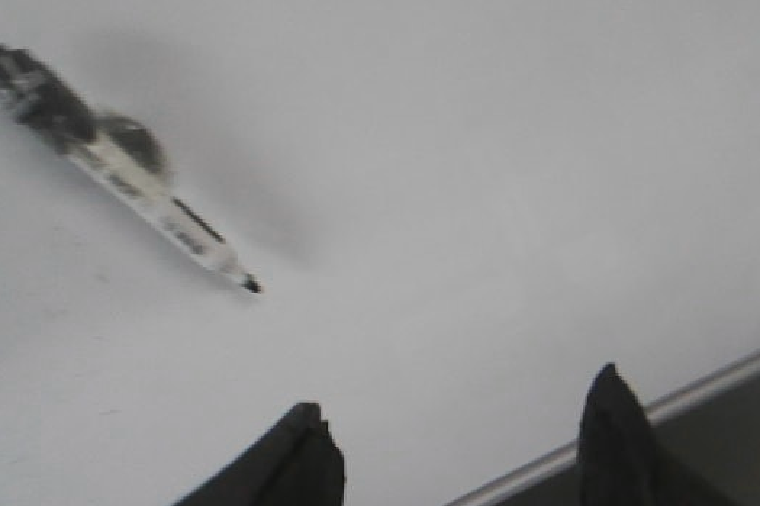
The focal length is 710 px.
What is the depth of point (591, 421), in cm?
11.9
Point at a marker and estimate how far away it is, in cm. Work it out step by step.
Position in the image: (108, 145)
Edge pixels: (110, 191), (152, 137)
Size in pixels = √((152 − 110)² + (191 − 137)²) = 68 px
Real size ≈ 2.8 cm
Distance from the camera = focal length × real size ÷ size in pixels = 710 × 2.8 ÷ 68 = 29.2 cm
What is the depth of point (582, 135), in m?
0.360
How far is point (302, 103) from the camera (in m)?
0.310
